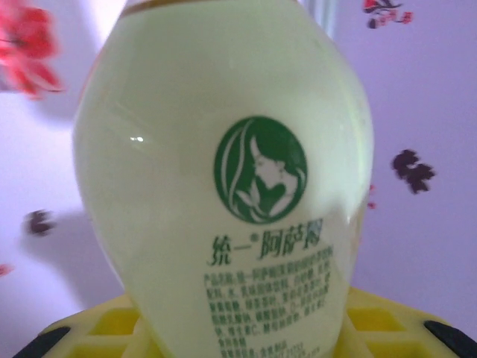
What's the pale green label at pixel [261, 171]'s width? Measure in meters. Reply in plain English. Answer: Width-wise, the pale green label at pixel [261, 171] comes in at 0.019 m.
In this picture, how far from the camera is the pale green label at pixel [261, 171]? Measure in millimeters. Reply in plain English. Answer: The pale green label at pixel [261, 171] lies at roughly 59 mm from the camera.
